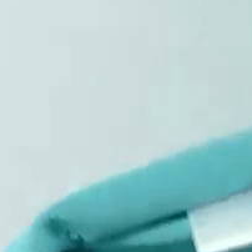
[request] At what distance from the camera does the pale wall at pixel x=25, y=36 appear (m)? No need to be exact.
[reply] Roughly 0.48m from the viewpoint.
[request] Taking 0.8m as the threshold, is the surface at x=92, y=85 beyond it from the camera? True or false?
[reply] False.
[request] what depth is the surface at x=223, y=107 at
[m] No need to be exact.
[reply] About 0.50m.
